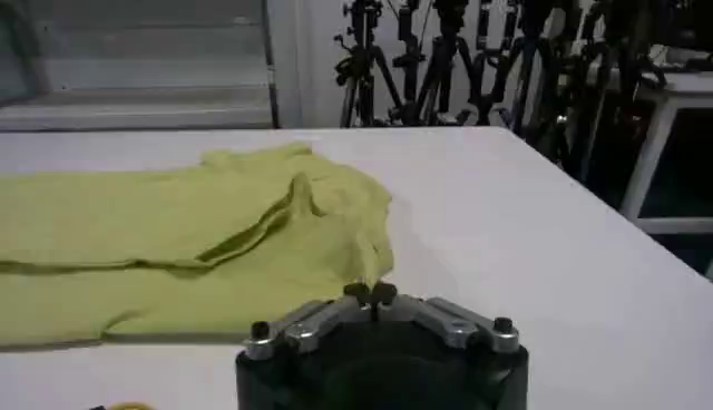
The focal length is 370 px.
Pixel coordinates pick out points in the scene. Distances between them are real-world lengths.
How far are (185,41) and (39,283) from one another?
4.191ft

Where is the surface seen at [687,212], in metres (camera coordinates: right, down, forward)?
(1.195, 0.000, 1.334)

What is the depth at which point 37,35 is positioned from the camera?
4.184 feet

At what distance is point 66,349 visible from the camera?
0.741 ft

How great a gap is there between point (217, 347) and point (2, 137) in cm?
68.7

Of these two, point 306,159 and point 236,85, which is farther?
point 236,85

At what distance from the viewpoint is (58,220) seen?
364 mm

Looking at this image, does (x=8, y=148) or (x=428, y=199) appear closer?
(x=428, y=199)

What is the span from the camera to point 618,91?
1.127m

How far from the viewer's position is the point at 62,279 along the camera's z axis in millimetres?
279

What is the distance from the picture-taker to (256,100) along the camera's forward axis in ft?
3.791

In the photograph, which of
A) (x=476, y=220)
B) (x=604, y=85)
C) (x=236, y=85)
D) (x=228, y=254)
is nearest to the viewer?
(x=228, y=254)

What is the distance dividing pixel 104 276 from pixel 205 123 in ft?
2.808

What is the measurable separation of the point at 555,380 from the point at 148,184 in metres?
0.445

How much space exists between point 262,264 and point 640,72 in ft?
4.021

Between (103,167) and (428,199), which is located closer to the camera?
(428,199)

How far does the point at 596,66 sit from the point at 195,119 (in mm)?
1333

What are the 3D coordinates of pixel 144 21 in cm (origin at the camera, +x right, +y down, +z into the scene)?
(-75.5, -66.2, 127.1)

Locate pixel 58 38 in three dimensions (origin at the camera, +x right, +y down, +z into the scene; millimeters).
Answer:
(-1062, -609, 1283)

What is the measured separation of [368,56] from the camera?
1.017 metres

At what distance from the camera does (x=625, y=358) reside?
0.713 ft

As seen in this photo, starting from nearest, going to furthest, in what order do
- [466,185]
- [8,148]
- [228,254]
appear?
1. [228,254]
2. [466,185]
3. [8,148]

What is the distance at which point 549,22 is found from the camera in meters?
1.134
